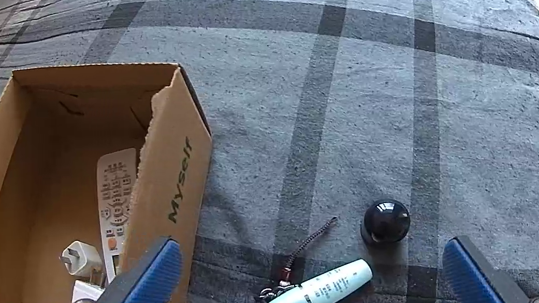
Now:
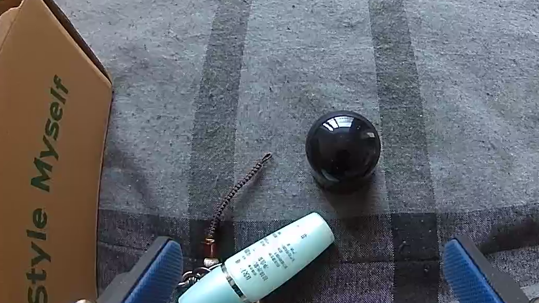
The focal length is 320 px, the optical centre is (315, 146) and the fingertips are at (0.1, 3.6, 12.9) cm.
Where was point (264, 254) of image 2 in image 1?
[329, 282]
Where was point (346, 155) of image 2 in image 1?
[388, 226]
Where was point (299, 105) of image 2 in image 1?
[357, 185]
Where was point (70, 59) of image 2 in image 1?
[194, 124]
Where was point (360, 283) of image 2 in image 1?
out of view
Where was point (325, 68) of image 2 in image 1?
[378, 160]
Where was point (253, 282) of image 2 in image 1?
[320, 299]
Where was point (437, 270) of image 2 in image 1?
out of view
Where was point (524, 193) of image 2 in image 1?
[498, 262]
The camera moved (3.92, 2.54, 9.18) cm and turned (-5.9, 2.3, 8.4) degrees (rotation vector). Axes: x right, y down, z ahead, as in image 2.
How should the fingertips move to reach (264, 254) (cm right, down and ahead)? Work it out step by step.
Same point in image 1: (329, 282)
Lens distortion: small
With the camera's turn undone = (329, 282) rotated by (5.9, -2.3, -8.4) degrees = (333, 242)
Disparity in x = 333 - 264 = 69 px
Pixels from centre = 333 - 315 = 18 px
Depth = (focal length × move right - pixels from centre × move ahead) / disparity = (320 × 3.92 - 18 × 9.18) / 69 = (1254.4 - 165.24) / 69 = 1089.16 / 69 = 15.8 cm
Right of the camera ≈ -2.6 cm
Down from the camera ≈ 5.6 cm
From the fingertips = (right, down, depth) - fingertips = (-2.6, 5.6, 15.8) - (0.1, 3.6, 12.9) = (-2.7, 2.0, 2.9) cm
Between the fingers? no
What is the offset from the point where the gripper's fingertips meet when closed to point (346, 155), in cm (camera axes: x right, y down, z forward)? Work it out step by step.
Same point in image 1: (388, 226)
Lens distortion: too large to triangulate
Estimated depth ≈ 15.1 cm
Right of the camera = (x - centre x) × depth / focal length = (346 - 315) × 15.1 / 320 = 1.5 cm
Down from the camera = (y - centre y) × depth / focal length = (155 - 146) × 15.1 / 320 = 0.4 cm
From the fingertips = (right, down, depth) - fingertips = (1.5, 0.4, 15.1) - (0.1, 3.6, 12.9) = (1.4, -3.2, 2.2) cm
Between the fingers? no
